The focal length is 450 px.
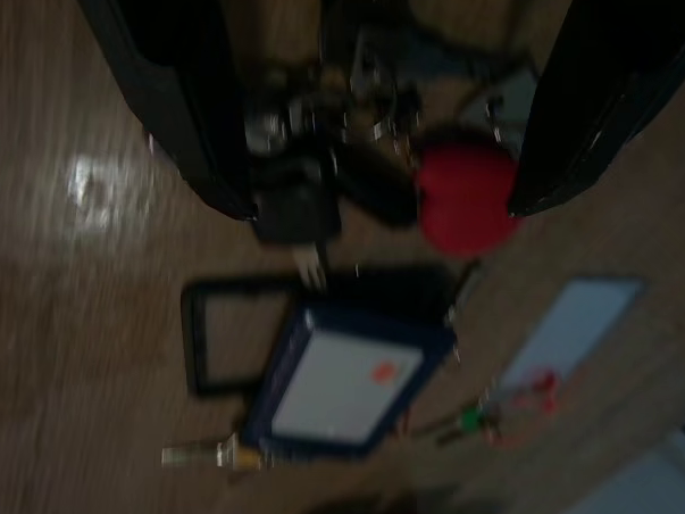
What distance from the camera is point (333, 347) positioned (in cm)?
17.8

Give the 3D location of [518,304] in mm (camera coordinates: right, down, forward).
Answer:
(89, 24, 227)

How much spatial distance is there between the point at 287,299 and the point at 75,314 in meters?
0.074

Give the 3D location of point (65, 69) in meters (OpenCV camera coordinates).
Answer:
(-0.066, -0.044, 0.107)

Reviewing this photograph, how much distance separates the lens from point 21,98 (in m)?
0.108

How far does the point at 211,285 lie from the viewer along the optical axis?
162mm

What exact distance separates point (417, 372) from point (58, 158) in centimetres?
15.9

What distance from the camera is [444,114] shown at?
0.474 ft

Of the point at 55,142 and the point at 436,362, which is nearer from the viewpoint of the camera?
the point at 55,142

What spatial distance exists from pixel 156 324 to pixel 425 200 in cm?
10.8

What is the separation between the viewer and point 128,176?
12.8 centimetres

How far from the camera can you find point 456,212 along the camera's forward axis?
0.158m

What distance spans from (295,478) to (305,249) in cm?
18.9

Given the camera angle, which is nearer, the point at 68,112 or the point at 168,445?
the point at 68,112

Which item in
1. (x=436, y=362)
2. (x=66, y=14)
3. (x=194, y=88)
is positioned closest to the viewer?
(x=194, y=88)

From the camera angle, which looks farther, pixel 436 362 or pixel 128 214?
pixel 436 362

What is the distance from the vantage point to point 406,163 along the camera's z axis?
0.504 ft

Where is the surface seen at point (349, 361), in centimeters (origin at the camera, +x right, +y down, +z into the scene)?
(0.3, 4.3, 18.6)

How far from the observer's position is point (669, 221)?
0.217 meters

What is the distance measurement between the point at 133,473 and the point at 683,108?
0.298m

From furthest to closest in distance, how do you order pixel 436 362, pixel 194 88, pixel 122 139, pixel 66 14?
pixel 436 362 → pixel 122 139 → pixel 66 14 → pixel 194 88

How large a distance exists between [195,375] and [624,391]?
0.325m

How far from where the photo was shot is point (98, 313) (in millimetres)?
156
